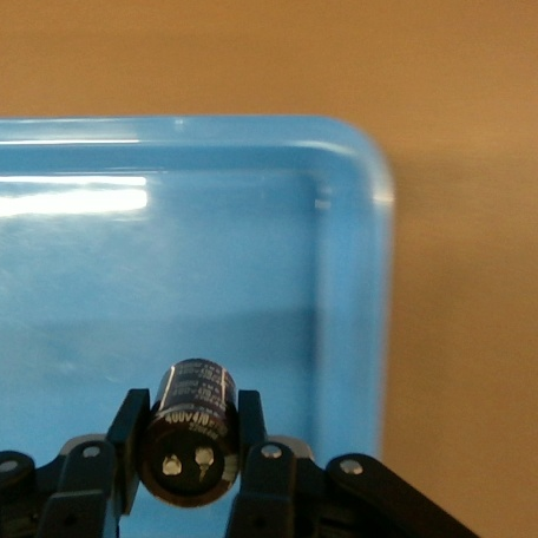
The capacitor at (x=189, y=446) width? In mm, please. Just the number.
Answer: 27
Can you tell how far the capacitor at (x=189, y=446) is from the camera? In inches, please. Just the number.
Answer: 5.1
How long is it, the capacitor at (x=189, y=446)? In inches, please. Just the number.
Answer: 2.0
